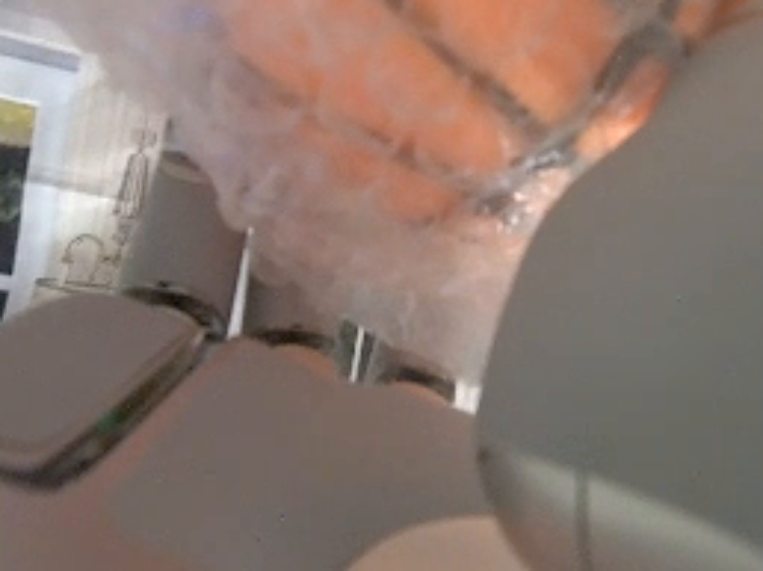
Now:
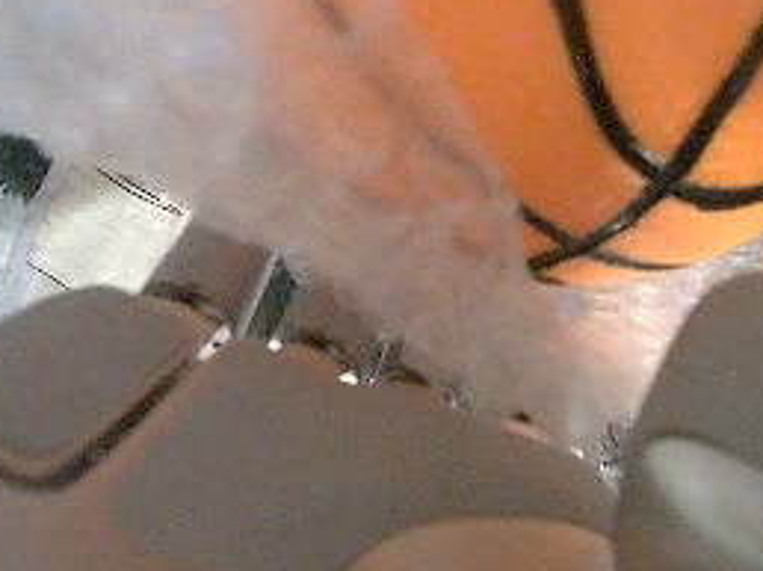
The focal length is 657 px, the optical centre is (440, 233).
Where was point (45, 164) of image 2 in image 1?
out of view
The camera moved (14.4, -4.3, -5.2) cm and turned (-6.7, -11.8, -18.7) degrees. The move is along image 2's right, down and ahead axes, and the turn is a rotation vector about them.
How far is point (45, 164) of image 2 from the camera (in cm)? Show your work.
Match in image 1: out of view, so can't triangulate
Depth by eye ≈ 59.3 cm
